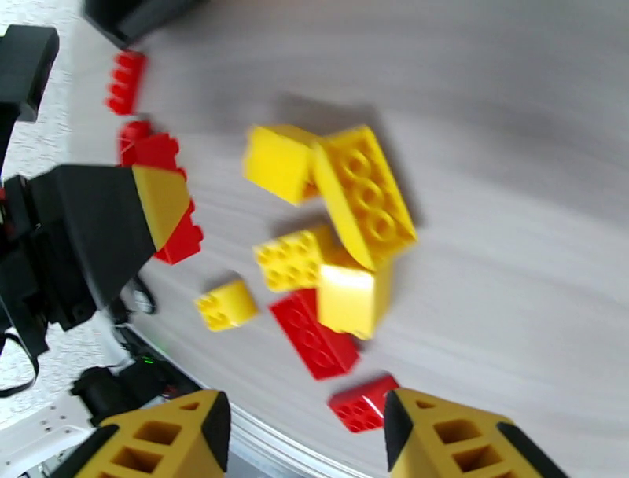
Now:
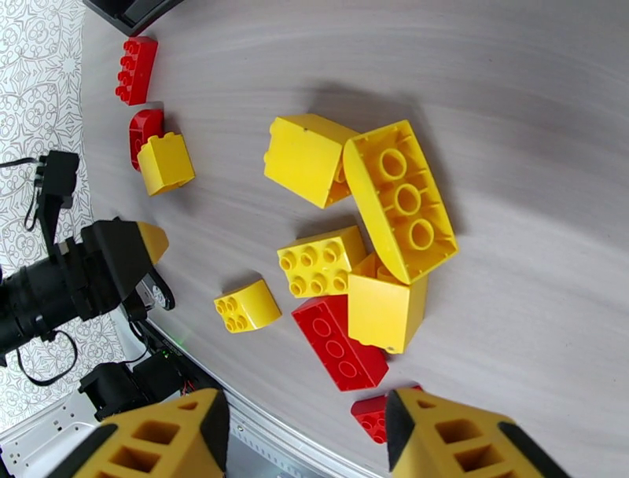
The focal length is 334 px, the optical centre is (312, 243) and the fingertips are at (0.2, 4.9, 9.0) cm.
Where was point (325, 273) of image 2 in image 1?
[299, 267]
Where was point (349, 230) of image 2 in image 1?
[319, 228]
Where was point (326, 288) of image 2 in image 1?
[300, 280]
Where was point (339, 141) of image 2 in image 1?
[309, 146]
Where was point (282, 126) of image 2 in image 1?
[259, 133]
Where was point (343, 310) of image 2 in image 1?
[316, 301]
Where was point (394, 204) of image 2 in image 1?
[358, 199]
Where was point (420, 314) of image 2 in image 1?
[385, 300]
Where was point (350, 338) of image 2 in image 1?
[323, 326]
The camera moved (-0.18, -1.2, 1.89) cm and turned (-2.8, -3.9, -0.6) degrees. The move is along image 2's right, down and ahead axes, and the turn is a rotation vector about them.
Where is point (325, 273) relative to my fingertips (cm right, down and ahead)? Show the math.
In image 1: (299, 267)
Lens distortion: small
Corrected for the turn = (299, 267) rotated by (2.8, 3.9, 0.6) degrees = (322, 251)
Parallax in y = 251 − 273 = -22 px
Pixels from centre = 251 − 243 = 8 px
Depth = (focal length × move down − pixels from centre × move ahead) ÷ parallax = (334 × (-1.2) − 8 × 1.89) ÷ (-22) = (-400.8 − 15.12) ÷ (-22) = -415.92 ÷ (-22) = 18.9 cm
Right of the camera = (x − centre x) × depth ÷ focal length = (325 − 312) × 18.9 ÷ 334 = 0.7 cm
Down from the camera = (y − centre y) × depth ÷ focal length = (273 − 243) × 18.9 ÷ 334 = 1.7 cm
Offset = (right, down, depth) − fingertips = (0.7, 1.7, 18.9) − (0.2, 4.9, 9.0) = (0.5, -3.2, 9.9) cm
Between the fingers? no
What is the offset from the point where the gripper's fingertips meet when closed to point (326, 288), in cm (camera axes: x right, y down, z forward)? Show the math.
In image 1: (300, 280)
Lens distortion: small
Corrected for the turn = (300, 280) rotated by (2.8, 3.9, 0.6) degrees = (322, 264)
Parallax in y = 264 − 288 = -24 px
Pixels from centre = 264 − 243 = 21 px
Depth = (focal length × move down − pixels from centre × move ahead) ÷ parallax = (334 × (-1.2) − 21 × 1.89) ÷ (-24) = (-400.8 − 39.69) ÷ (-24) = -440.49 ÷ (-24) = 18.4 cm
Right of the camera = (x − centre x) × depth ÷ focal length = (326 − 312) × 18.4 ÷ 334 = 0.8 cm
Down from the camera = (y − centre y) × depth ÷ focal length = (288 − 243) × 18.4 ÷ 334 = 2.5 cm
Offset = (right, down, depth) − fingertips = (0.8, 2.5, 18.4) − (0.2, 4.9, 9.0) = (0.6, -2.4, 9.4) cm
Between the fingers? no
